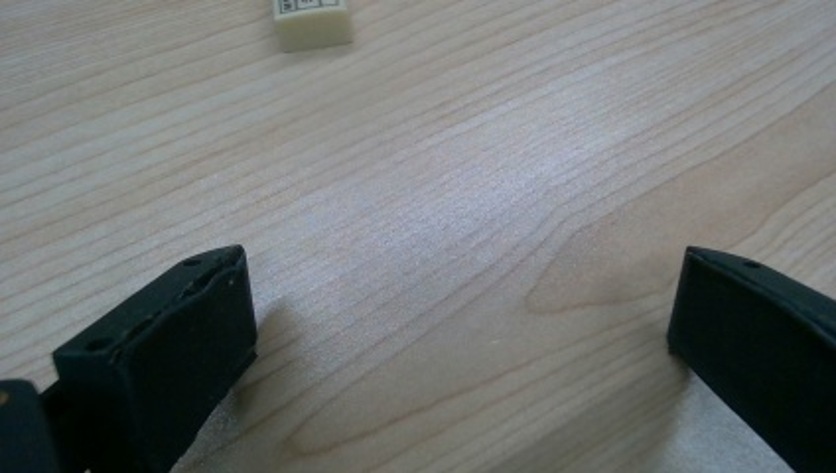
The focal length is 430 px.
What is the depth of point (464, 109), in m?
0.127
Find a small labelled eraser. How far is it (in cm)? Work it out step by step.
Location: (312, 32)
Endpoints: (277, 25), (349, 25)
Size in the image = 349 − 277 = 72 px
Physical size ≈ 2.2 cm
Distance = focal length × physical size ÷ size in the image = 430 × 2.2 ÷ 72 = 13.1 cm
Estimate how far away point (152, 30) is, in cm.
14.2
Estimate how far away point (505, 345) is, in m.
0.096
